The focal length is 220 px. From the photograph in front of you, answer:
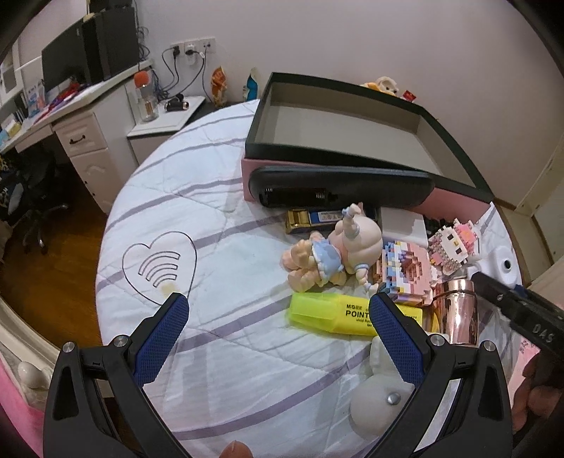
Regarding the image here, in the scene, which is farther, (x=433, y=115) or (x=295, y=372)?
(x=433, y=115)

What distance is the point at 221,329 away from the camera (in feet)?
0.407

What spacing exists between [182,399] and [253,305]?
81 mm

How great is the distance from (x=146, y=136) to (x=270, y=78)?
79.7cm

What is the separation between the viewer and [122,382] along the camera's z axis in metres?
0.042

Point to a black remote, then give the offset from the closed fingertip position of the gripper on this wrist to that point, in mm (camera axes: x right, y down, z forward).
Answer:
(338, 192), offset (46, -64, 23)

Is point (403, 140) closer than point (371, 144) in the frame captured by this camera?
No

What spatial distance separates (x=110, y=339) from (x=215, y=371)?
8.5 cm

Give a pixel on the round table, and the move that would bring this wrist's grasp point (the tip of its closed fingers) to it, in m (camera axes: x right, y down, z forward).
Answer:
(212, 218), offset (-0.052, -0.045, 0.041)

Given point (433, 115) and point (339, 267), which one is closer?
point (339, 267)

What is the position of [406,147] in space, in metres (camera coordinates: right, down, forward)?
(0.202, -0.131, 0.274)

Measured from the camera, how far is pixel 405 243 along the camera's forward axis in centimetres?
15.0

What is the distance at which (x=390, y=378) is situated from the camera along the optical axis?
102mm

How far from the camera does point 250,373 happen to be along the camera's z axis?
0.360 ft

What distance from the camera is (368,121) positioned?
30.8cm

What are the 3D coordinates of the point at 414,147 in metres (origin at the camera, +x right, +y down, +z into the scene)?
(0.222, -0.137, 0.280)

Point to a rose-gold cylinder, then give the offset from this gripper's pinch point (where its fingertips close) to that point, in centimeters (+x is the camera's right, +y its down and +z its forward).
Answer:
(455, 314), offset (12.8, 2.4, -2.4)

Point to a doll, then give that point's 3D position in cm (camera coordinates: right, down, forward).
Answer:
(338, 254), at (4.3, 1.5, 14.4)

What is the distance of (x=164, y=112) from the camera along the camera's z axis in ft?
2.775

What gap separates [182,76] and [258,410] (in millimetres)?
1297

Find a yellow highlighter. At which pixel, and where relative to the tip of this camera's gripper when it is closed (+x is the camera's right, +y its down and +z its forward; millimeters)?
[338,314], offset (39, 16, -7)

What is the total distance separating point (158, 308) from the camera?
126mm

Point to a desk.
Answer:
(71, 116)
